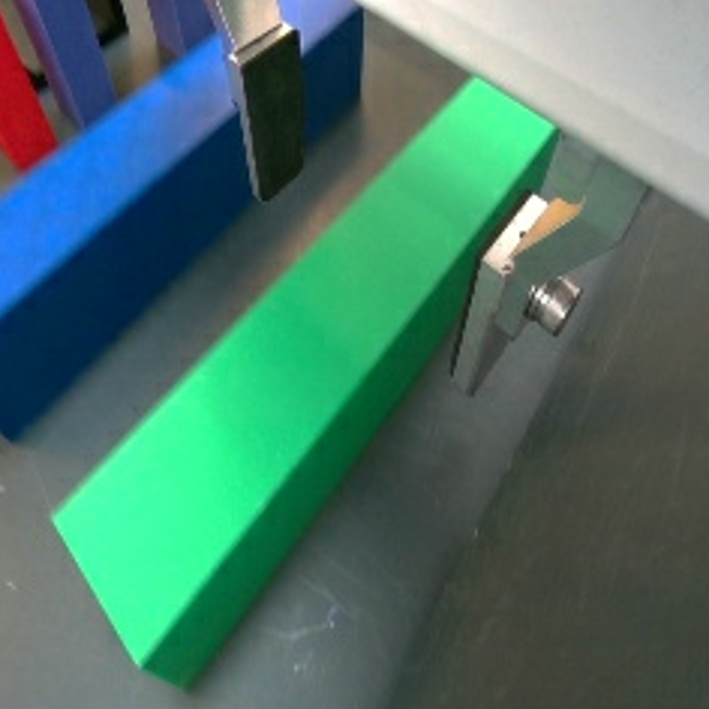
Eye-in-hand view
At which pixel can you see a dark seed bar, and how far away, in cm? This photo doesn't show any dark seed bar.
The blue bar seen at [115, 229] and point [524, 70]: which of them is farther from the lens? the blue bar seen at [115, 229]
